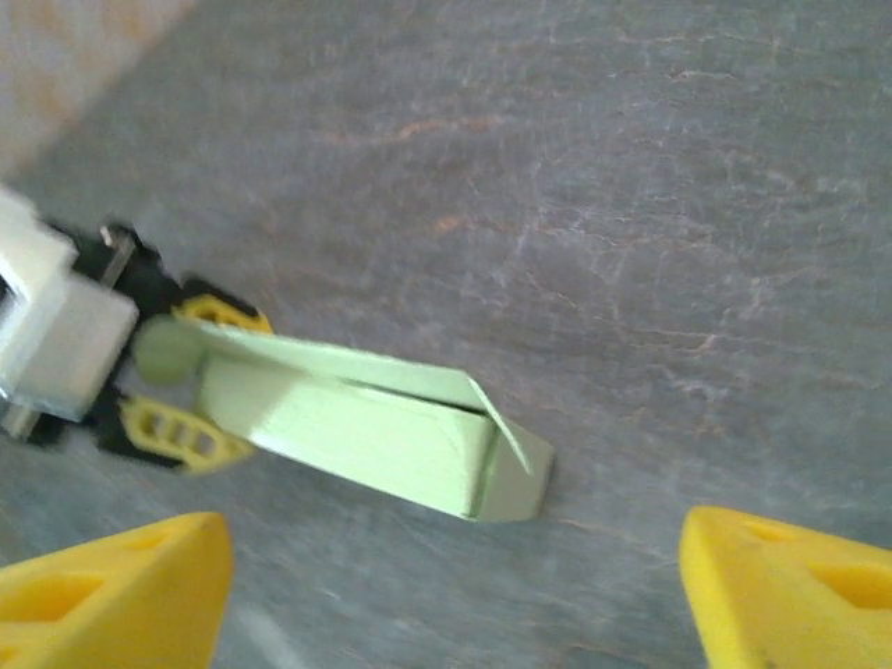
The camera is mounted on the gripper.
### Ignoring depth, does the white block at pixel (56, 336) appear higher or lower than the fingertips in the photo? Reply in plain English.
The white block at pixel (56, 336) is higher in the photo.

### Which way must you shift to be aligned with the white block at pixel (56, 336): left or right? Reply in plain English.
From what I can see, left.

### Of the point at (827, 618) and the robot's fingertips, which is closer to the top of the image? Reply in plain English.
The robot's fingertips are closer to the top edge than the point at (827, 618).

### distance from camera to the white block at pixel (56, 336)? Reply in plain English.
That's 17.3 cm.

